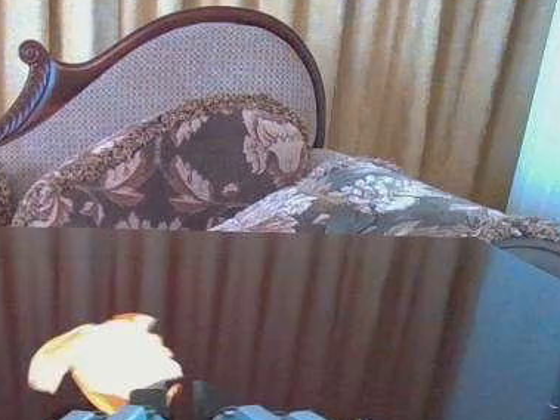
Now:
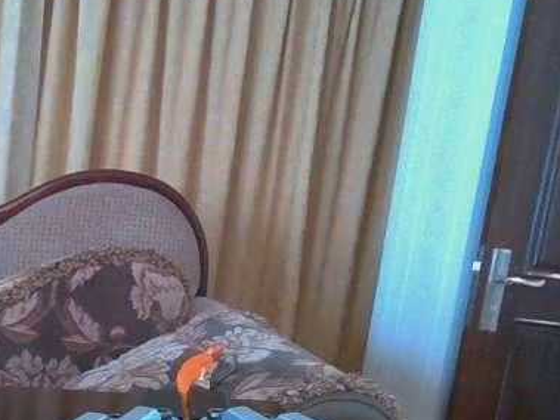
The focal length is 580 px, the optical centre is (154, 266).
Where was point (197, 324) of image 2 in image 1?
[320, 176]
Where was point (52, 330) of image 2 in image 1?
[159, 191]
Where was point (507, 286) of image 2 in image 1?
out of view
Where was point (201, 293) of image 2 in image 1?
[317, 144]
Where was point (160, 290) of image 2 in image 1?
[276, 140]
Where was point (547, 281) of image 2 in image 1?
out of view
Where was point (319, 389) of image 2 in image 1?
[489, 235]
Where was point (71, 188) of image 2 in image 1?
[167, 32]
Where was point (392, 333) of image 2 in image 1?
[544, 179]
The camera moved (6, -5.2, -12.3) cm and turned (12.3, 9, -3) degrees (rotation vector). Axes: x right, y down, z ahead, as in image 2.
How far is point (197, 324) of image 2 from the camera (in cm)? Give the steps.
Match in image 1: (320, 176)
Lens distortion: small
Without the rotation = (320, 176) rotated by (-12.3, -9, 3) degrees = (225, 308)
Shift in x = 225 - 197 = 28 px
Pixels from centre = 225 - 154 = 71 px
Depth = (focal length · move right - pixels from centre · move ahead) / shift = (580 · 6 - 71 · (-12.3)) / 28 = (3480 - (-873.3)) / 28 = 4353.3 / 28 = 155.5 cm
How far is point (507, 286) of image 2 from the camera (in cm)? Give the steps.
Match in image 1: out of view, so can't triangulate
Depth ≈ 164.4 cm
